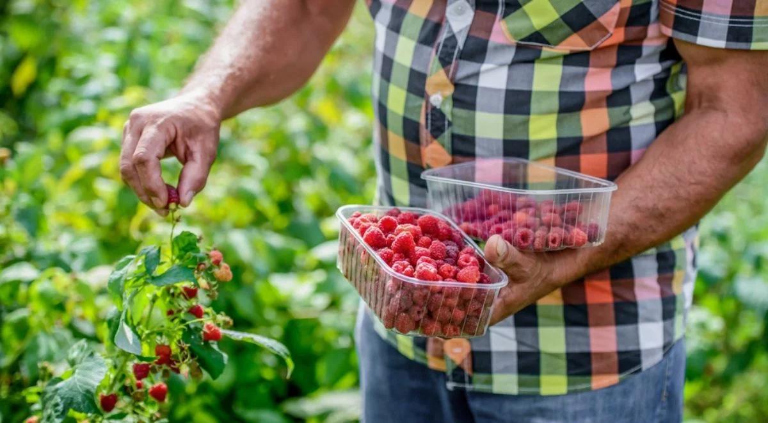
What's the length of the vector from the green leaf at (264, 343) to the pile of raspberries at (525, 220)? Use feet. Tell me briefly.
Somewhere around 0.9 ft.
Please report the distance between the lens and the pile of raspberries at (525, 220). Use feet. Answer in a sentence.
Its depth is about 4.1 ft.
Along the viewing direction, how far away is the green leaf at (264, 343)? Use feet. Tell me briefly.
4.1 ft or so.
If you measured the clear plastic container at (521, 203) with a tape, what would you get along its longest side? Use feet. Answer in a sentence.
That's around 0.6 ft.
